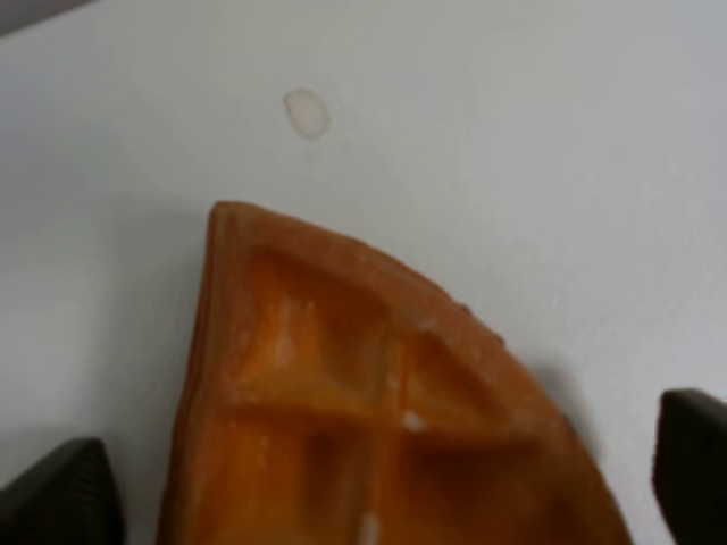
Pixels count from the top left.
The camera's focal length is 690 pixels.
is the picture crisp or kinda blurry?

it's pretty blurry and soft all over.

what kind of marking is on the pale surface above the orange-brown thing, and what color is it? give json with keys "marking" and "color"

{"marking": "small oval spot", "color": "off-white"}

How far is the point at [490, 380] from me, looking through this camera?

About 0.109 m

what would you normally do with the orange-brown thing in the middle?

it's a piece of waffle, so you'd normally eat it.

